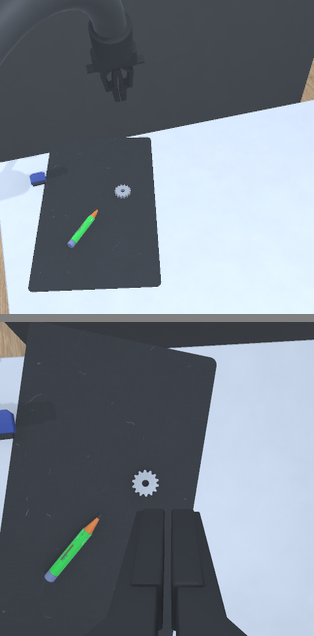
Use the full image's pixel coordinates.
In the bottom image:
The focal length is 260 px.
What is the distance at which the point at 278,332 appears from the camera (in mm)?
862

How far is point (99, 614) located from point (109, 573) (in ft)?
0.22

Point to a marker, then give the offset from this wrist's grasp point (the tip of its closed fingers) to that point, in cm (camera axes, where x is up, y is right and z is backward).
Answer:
(71, 551), offset (-8.5, -12.8, -27.9)

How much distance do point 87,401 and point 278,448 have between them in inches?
12.08

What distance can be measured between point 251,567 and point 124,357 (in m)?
0.38

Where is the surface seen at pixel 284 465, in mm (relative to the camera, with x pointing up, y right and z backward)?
(23, 208, -415)

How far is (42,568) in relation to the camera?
0.40m

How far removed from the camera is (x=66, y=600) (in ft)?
1.32

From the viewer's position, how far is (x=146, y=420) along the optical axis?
397 mm

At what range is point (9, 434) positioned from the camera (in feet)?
1.24

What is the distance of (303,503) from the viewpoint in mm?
420

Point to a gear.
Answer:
(147, 488)

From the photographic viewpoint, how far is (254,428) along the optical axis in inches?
16.09

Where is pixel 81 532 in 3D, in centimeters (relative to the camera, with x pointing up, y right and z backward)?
(-7.9, -11.0, -38.6)

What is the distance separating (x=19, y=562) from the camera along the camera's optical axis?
39.6 centimetres

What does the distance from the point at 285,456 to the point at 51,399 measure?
372 millimetres
